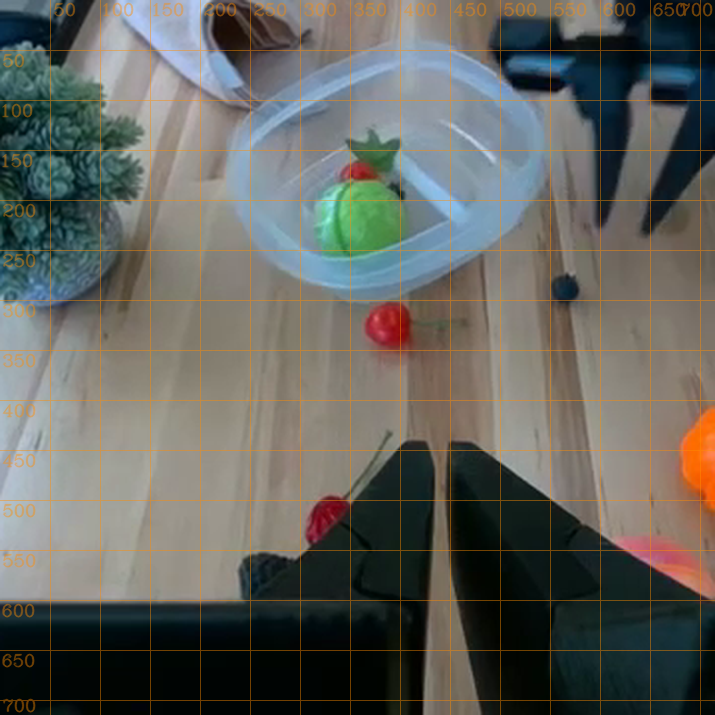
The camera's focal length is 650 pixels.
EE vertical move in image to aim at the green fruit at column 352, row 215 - Up.
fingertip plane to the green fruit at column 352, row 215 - 267 millimetres.
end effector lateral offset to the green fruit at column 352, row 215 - Left by 32 millimetres.
